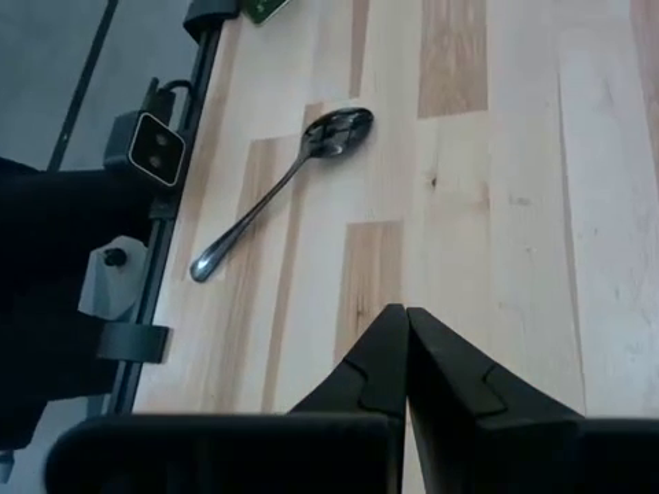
the spot at pixel (510, 93) distance to camera ... 277 mm
the spot at pixel (56, 21) depth value ... 2217 mm
sensor-to-spot at pixel (6, 336) distance ... 768 mm
depth at the spot at pixel (210, 191) ... 345 mm
the spot at pixel (342, 151) depth estimate ... 303 mm
the spot at pixel (367, 213) distance from viewpoint ... 286 mm
point-to-point distance the spot at pixel (342, 151)–the spot at pixel (6, 336) ... 742 mm
